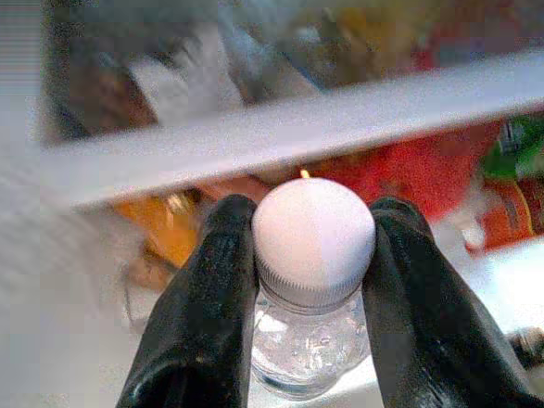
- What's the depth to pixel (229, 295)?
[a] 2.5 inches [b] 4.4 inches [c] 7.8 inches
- a
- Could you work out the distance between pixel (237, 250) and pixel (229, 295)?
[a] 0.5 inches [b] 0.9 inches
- a
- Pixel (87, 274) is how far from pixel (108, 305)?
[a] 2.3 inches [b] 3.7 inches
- a
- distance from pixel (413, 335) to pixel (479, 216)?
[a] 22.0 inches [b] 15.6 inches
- b
